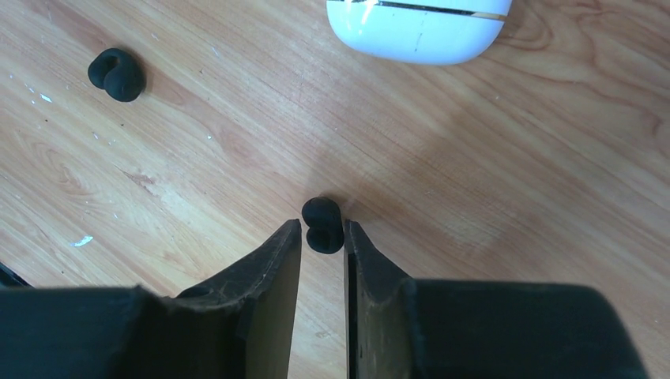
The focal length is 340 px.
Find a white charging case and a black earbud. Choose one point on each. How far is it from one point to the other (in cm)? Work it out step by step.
White charging case: at (424, 31), depth ≈ 9.4 cm
Black earbud: at (114, 70), depth ≈ 15.5 cm
Offset across the image ≈ 12.6 cm
Depth offset = 15.5 − 9.4 = 6.1 cm
Straight-line distance = √(offset across the image² + depth offset²) = √(12.6² + 6.1²) = 14.0 cm
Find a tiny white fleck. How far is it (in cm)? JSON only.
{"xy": [87, 238], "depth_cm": 24.4}
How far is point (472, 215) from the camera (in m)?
0.135
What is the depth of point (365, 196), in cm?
14.8
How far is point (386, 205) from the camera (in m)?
0.146
